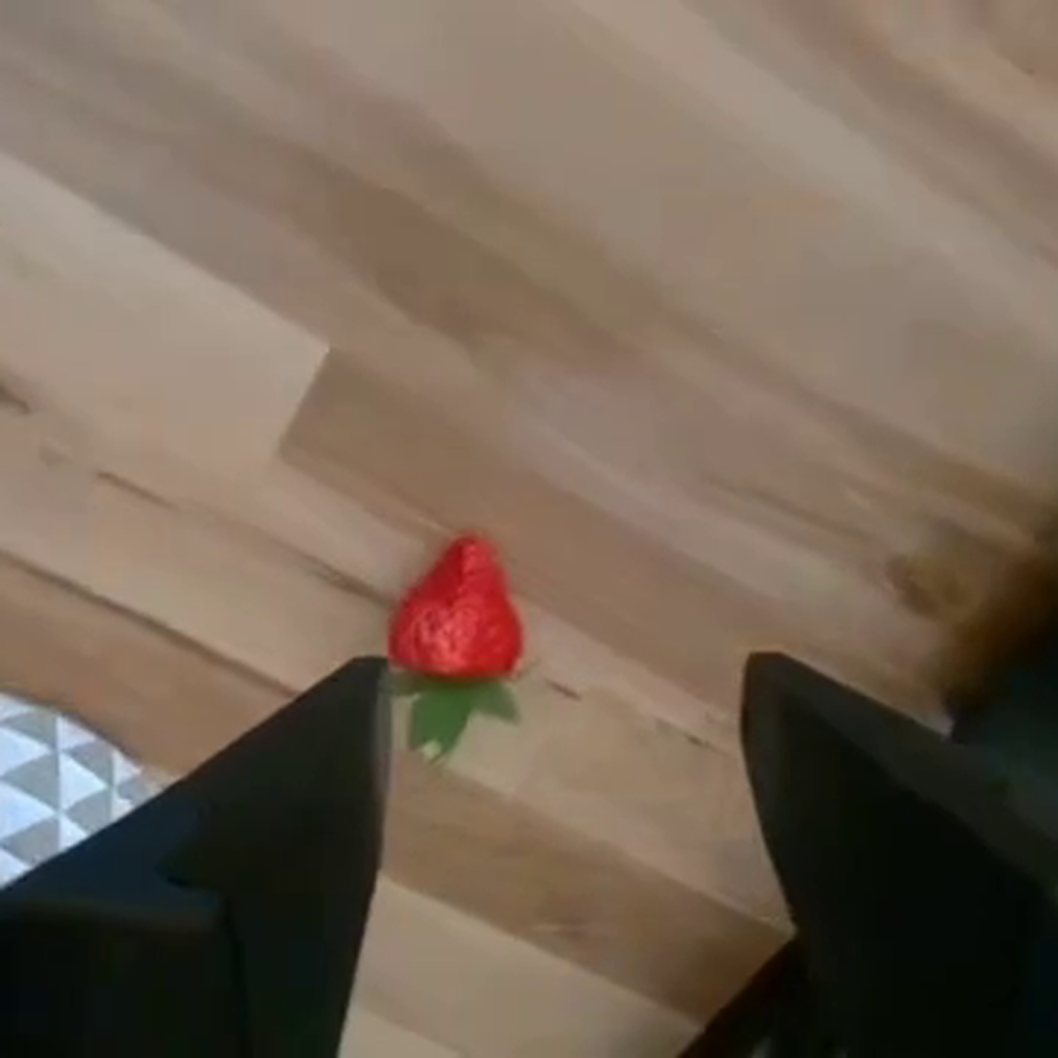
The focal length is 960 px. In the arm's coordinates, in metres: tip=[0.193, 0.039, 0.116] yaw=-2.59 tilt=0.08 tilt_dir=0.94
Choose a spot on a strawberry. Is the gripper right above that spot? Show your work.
Strawberry: at (456, 615)
Going straight down, the gripper lands at: (576, 398)
Error right in the picture: about -0.027 m
Error up in the picture: about -0.047 m
Picture right, in the arm's axes = (cos(yaw), sin(yaw)) = (cos(-2.59), sin(-2.59)) = (-0.852, -0.524)
Picture up, in the arm's axes = (-sin(yaw), cos(yaw)) = (0.524, -0.852)
Move = error right * picture right + error up * picture up = -0.027 * (-0.852, -0.524) + (-0.047) * (0.524, -0.852) = (-0.002, 0.054) m
New position = tip + move = (0.193, 0.039) + (-0.002, 0.054) = (0.191, 0.093) m
Length of the move = sqrt((-0.002)^2 + 0.054^2) = 0.054 m
Lined up (within 0.02 m)? 0.054 >= 0.02, so no
